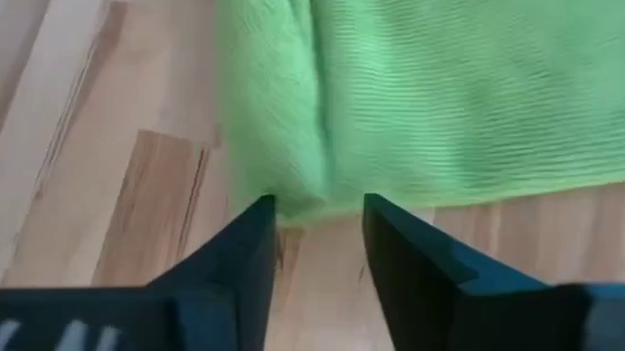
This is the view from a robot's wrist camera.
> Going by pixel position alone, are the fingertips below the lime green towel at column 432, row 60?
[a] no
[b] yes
b
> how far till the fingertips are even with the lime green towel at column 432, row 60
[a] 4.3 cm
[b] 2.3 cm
a
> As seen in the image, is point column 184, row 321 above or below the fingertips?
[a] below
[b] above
a
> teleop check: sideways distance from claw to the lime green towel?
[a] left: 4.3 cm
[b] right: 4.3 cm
b
